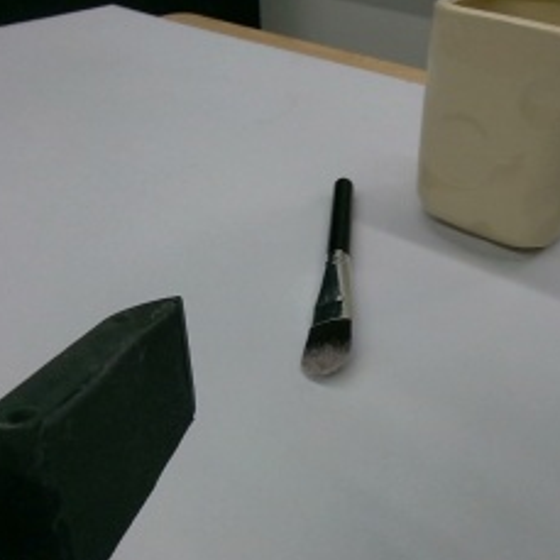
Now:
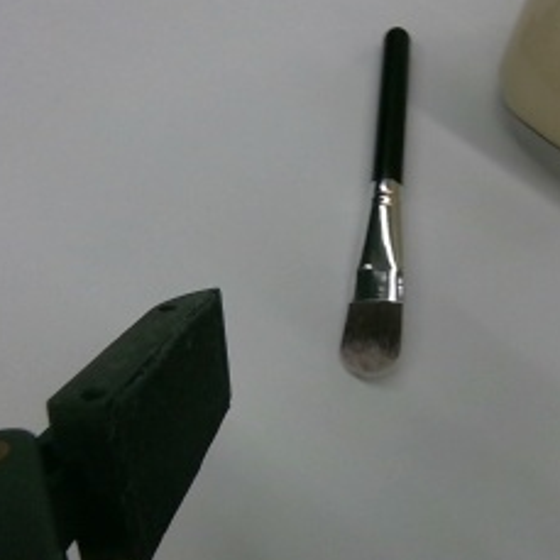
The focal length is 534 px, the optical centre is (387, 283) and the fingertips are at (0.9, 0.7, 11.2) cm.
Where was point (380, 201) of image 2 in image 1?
[334, 261]
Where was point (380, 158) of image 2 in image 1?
[333, 242]
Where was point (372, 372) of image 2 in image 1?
[329, 369]
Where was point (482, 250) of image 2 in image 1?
[420, 296]
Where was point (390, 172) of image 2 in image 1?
[341, 246]
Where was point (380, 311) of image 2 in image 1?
[334, 325]
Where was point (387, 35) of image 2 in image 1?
[336, 183]
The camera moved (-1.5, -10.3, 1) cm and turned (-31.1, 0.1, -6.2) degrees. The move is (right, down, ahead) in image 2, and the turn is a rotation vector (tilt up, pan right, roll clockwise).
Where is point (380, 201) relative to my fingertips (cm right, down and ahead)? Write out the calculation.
In image 1: (334, 261)
Lens distortion: small
With the camera's turn undone = (334, 261) rotated by (31.1, -0.1, 6.2) degrees = (344, -77)
Shift in y = -77 - 201 = -278 px
Pixels from centre = -77 - 283 = -360 px
Depth = (focal length * move down - pixels from centre * move ahead) / shift = (534 * (-10.3) - (-360) * 1) / (-278) = (-5500.2 - (-360)) / (-278) = -5140.2 / (-278) = 18.5 cm
Right of the camera = (x - centre x) * depth / focal length = (380 - 387) * 18.5 / 534 = -0.2 cm
Down from the camera = (y - centre y) * depth / focal length = (201 - 283) * 18.5 / 534 = -2.8 cm
Offset = (right, down, depth) - fingertips = (-0.2, -2.8, 18.5) - (0.9, 0.7, 11.2) = (-1.1, -3.5, 7.3) cm
Would the fingertips close on that exact spot? no
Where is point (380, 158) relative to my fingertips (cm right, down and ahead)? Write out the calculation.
In image 1: (333, 242)
Lens distortion: small
With the camera's turn undone = (333, 242) rotated by (31.1, -0.1, 6.2) degrees = (344, -105)
Shift in y = -105 - 158 = -263 px
Pixels from centre = -105 - 283 = -388 px
Depth = (focal length * move down - pixels from centre * move ahead) / shift = (534 * (-10.3) - (-388) * 1) / (-263) = (-5500.2 - (-388)) / (-263) = -5112.2 / (-263) = 19.4 cm
Right of the camera = (x - centre x) * depth / focal length = (380 - 387) * 19.4 / 534 = -0.3 cm
Down from the camera = (y - centre y) * depth / focal length = (158 - 283) * 19.4 / 534 = -4.5 cm
Offset = (right, down, depth) - fingertips = (-0.3, -4.5, 19.4) - (0.9, 0.7, 11.2) = (-1.2, -5.2, 8.2) cm
Would the fingertips close on that exact spot? no
